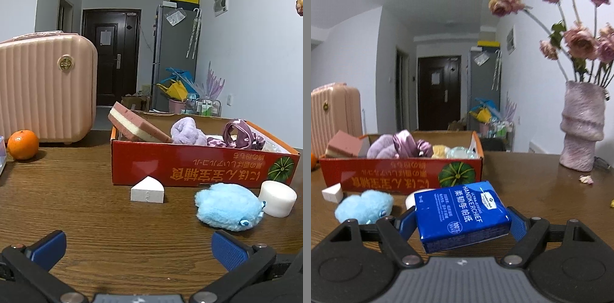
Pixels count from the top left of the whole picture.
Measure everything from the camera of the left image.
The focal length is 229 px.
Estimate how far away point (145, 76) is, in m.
4.473
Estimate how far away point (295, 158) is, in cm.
33.6
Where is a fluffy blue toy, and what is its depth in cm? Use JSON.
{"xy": [229, 207], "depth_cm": 25.1}
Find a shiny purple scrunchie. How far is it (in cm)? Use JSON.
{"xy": [240, 132], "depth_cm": 32.0}
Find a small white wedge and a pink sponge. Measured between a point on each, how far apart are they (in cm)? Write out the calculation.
Small white wedge: pixel (148, 190), depth ≈ 30.2 cm
Pink sponge: pixel (138, 124), depth ≈ 30.7 cm
Offset in the image plane ≈ 9.0 cm
Depth offset = 30.7 - 30.2 = 0.5 cm
Total distance = √(offset in the image plane² + depth offset²) = √(9.0² + 0.5²) = 9.0 cm
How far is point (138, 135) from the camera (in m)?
0.310
